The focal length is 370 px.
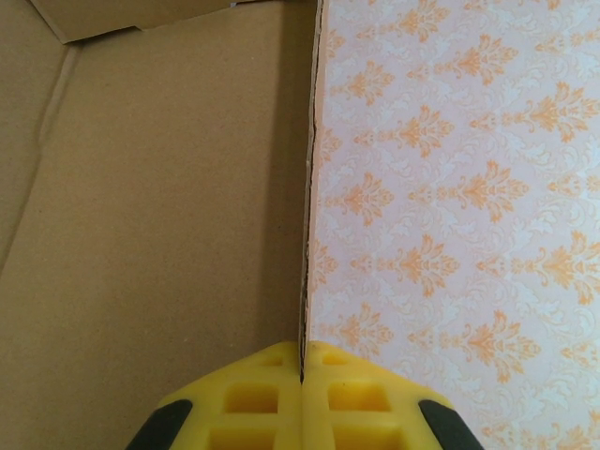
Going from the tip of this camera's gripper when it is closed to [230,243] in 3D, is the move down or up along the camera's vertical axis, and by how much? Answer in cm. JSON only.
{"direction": "up", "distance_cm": 2.6}

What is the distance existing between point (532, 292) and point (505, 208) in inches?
3.12

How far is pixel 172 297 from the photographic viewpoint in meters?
0.152

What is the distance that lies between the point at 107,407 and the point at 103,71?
0.547 ft

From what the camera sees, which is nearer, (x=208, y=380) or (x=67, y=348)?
(x=208, y=380)

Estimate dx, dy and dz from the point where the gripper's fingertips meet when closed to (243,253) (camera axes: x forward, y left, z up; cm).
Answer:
(5.7, 2.5, 2.2)

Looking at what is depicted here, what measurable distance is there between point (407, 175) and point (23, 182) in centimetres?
32.7

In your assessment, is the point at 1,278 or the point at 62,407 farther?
the point at 1,278

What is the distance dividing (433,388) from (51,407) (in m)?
0.301

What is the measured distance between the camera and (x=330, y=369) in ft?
0.247

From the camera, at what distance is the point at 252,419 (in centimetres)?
6.0

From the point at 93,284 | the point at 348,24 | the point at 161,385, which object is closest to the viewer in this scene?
the point at 161,385

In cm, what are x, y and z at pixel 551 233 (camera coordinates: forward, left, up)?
(32.1, -21.9, -1.1)

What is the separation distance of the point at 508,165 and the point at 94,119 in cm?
34.4

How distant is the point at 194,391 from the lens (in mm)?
68

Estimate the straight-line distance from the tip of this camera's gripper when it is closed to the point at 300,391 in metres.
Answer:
0.026

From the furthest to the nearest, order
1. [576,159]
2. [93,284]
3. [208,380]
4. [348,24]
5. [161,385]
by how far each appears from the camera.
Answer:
1. [348,24]
2. [576,159]
3. [93,284]
4. [161,385]
5. [208,380]

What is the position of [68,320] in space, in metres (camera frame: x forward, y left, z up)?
(0.160, 0.104, -0.043)

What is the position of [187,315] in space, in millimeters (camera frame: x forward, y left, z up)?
(148, 47, -38)

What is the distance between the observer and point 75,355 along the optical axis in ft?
0.509

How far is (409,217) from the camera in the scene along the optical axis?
0.380 meters

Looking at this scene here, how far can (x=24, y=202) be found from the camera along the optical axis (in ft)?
0.595

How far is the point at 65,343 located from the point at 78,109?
0.120m

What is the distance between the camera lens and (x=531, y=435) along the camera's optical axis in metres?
0.297

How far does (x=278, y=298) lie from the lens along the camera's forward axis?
0.137 metres

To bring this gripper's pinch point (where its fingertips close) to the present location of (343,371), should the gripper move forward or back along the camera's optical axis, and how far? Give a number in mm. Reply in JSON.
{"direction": "back", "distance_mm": 18}

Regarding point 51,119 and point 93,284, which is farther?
point 51,119
